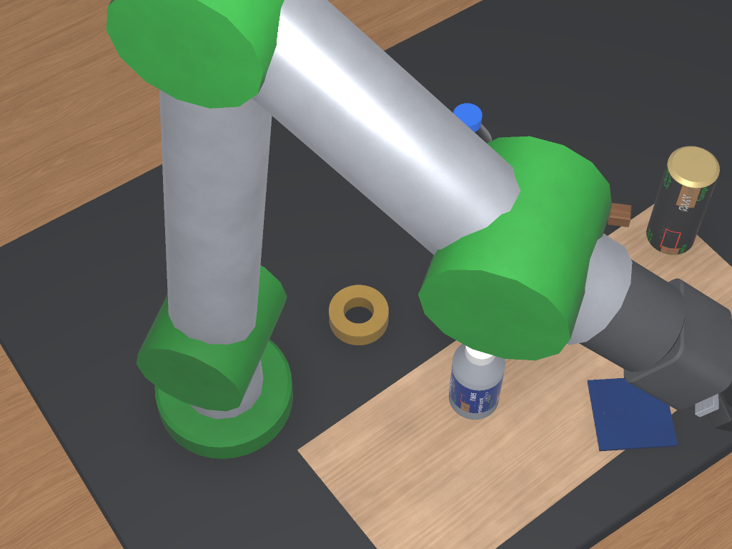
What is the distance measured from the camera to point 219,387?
124.4 cm

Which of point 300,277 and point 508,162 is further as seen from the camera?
point 300,277

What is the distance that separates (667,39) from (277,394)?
678 millimetres

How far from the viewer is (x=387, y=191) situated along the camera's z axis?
0.89 meters

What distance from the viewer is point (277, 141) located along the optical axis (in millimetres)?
1581

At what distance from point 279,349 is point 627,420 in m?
0.36

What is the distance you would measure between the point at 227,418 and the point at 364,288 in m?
0.21

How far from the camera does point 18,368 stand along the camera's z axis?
4.672 ft

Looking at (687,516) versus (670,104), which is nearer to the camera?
(670,104)

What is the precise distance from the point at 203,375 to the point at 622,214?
1.744ft

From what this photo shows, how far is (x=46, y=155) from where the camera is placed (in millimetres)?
2697

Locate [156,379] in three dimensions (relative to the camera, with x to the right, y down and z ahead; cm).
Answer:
(-19.6, 9.8, 127.8)

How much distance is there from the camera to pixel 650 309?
37.39 inches

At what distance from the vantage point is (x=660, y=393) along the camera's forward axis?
3.267 ft

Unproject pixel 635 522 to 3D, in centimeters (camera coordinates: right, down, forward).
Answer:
(45.2, 41.6, 228.9)

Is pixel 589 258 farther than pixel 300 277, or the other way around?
pixel 300 277

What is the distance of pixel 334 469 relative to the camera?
1362 mm
